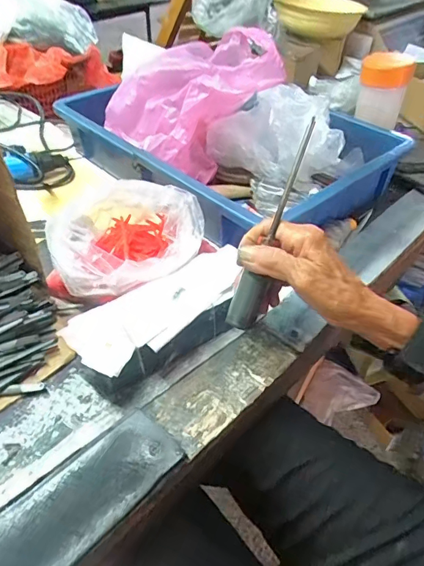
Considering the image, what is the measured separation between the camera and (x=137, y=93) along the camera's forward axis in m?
0.580

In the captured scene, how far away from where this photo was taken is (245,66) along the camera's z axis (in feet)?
1.520

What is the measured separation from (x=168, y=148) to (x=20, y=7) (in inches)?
25.96

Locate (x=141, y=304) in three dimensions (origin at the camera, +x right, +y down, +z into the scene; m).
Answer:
(-0.062, 0.019, 0.395)

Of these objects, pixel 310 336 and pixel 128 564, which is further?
pixel 310 336

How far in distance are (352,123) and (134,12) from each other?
1867 mm

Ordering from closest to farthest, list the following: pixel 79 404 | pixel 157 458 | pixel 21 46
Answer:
pixel 157 458 < pixel 79 404 < pixel 21 46

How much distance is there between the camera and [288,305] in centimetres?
43.7

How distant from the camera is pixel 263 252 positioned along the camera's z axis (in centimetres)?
34.8

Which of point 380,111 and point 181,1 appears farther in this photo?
point 181,1

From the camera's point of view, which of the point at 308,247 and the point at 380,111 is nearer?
the point at 308,247

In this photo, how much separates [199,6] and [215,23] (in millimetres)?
49

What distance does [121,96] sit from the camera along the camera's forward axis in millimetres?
600

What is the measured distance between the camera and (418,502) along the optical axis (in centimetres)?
38.3

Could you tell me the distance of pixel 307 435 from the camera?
42.8 centimetres

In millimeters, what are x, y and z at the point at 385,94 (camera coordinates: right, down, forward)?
(254, -276, 660)

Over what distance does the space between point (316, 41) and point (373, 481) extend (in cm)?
86.1

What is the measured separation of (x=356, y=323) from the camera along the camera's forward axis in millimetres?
345

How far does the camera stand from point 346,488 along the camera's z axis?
1.279 feet

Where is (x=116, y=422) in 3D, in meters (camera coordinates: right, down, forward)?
(-0.076, 0.111, 0.358)

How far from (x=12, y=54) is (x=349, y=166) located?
0.748m

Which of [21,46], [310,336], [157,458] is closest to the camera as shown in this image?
[157,458]

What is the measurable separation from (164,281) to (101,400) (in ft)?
0.384
